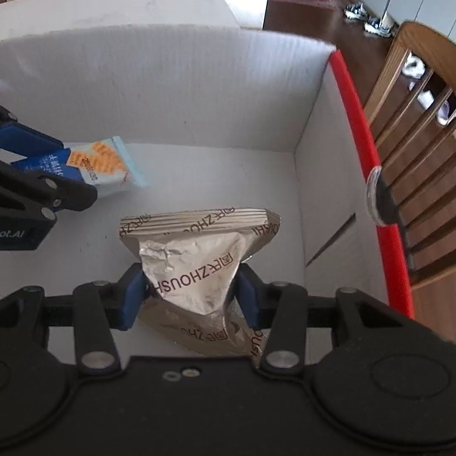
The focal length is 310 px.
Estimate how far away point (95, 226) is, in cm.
21.7
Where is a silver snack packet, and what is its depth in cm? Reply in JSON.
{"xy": [190, 253], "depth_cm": 13.9}
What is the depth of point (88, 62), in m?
0.187
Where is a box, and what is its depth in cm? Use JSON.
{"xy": [225, 117], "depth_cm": 22.6}
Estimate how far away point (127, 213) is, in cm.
22.2
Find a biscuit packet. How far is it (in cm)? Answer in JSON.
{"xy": [104, 164], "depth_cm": 19.6}
